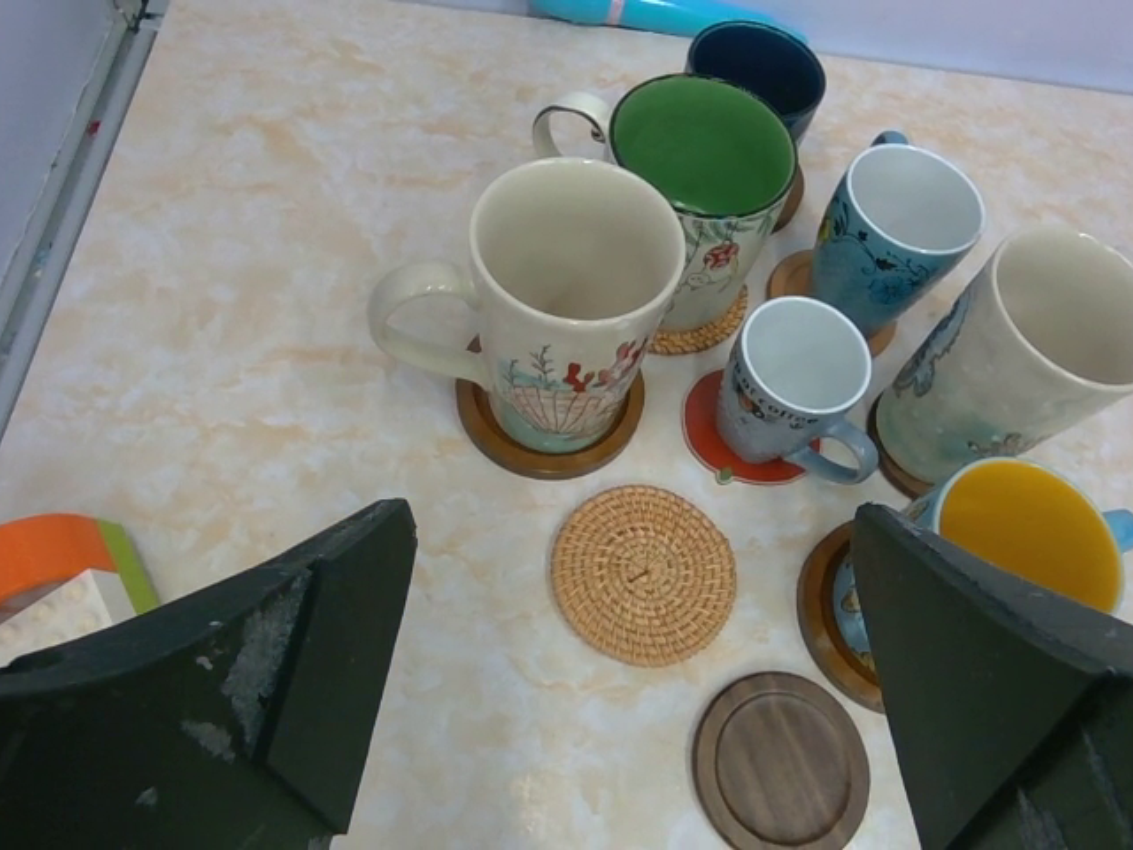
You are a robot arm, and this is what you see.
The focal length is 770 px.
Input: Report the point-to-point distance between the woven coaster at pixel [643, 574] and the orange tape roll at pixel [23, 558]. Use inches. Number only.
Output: 11.0
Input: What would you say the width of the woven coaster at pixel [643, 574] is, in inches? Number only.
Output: 3.9
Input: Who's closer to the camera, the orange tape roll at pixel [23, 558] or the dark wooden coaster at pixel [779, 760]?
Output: orange tape roll
